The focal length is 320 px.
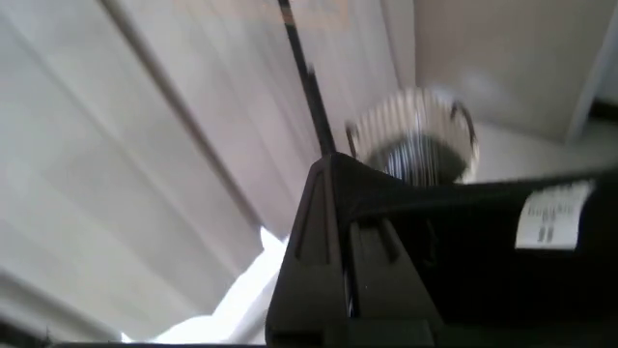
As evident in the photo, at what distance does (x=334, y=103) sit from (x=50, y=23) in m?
0.837

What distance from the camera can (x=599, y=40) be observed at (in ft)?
3.479

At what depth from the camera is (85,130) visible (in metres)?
0.730

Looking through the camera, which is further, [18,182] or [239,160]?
[239,160]

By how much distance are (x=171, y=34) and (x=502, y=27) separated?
1.237m

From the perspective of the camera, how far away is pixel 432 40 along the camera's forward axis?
149.3 centimetres

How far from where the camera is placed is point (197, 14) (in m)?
0.783

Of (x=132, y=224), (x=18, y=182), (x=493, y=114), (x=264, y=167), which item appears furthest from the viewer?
(x=493, y=114)

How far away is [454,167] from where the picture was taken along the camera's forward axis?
3.458 ft

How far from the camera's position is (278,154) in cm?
110.5

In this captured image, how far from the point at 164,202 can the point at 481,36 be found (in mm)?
1396

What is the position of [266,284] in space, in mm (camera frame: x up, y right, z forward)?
(-419, -158, 1206)

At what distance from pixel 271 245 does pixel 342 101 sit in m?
0.639

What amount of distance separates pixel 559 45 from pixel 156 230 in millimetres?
1532

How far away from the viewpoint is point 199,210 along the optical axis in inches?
39.90

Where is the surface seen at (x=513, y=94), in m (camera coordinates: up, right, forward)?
(0.357, 0.906, 1.376)

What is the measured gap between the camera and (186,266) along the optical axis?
3.424 ft

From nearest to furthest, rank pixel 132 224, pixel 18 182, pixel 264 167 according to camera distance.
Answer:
1. pixel 18 182
2. pixel 132 224
3. pixel 264 167

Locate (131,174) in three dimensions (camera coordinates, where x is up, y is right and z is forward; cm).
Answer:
(0.2, -46.7, 83.4)

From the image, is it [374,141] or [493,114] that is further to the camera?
[493,114]

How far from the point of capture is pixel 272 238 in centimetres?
128.9

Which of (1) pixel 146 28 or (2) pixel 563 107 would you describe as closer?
(1) pixel 146 28

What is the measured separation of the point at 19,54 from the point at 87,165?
0.259m
